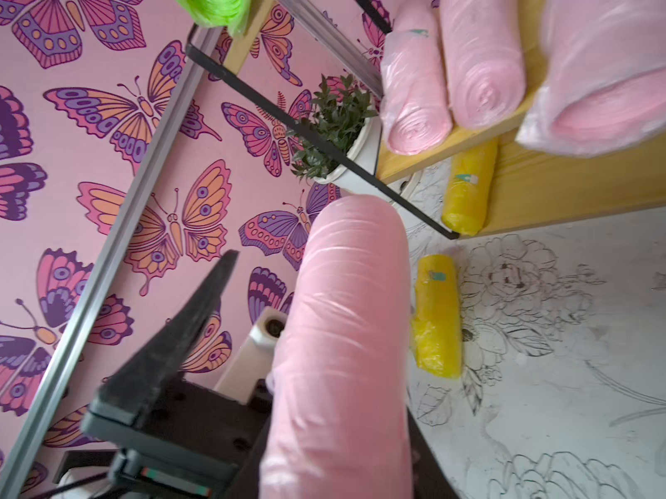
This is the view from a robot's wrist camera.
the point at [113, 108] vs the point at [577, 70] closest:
The point at [577, 70]
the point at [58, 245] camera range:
45 centimetres
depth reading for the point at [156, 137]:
48 centimetres
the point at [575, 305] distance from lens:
27 centimetres
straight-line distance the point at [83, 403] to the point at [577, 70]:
70 centimetres
